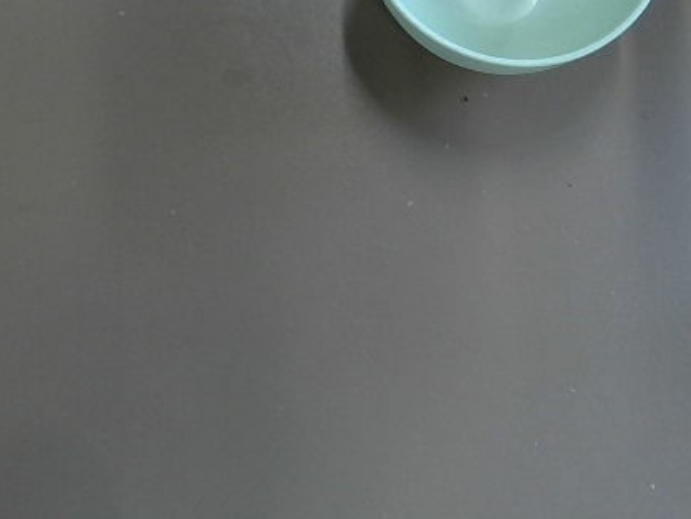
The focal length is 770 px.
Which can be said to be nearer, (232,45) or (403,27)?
(403,27)

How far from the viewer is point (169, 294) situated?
35.4 centimetres

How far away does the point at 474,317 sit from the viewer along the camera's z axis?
35.8cm

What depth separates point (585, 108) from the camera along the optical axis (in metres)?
0.369

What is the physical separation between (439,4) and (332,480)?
22.8cm

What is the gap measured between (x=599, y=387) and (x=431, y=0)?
199mm

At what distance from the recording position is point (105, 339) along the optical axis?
351 millimetres

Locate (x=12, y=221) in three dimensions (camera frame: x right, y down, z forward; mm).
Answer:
(-151, -18, 355)

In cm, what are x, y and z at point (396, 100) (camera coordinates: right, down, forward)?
(2.5, -7.7, 36.6)

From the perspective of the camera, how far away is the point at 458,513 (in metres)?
0.349

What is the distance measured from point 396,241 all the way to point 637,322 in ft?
0.395

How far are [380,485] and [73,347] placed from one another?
15.1cm

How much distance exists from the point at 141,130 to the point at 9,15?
0.084 m

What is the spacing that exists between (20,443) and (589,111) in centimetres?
30.4

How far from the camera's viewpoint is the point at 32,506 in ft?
1.128

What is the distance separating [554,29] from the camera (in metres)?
0.350

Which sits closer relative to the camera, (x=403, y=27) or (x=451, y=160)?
(x=403, y=27)

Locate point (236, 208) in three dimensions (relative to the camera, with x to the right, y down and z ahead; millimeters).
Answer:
(-51, -24, 359)

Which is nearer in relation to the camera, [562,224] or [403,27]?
[403,27]

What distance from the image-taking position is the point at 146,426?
0.348 meters

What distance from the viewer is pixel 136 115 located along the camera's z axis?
36.2 cm
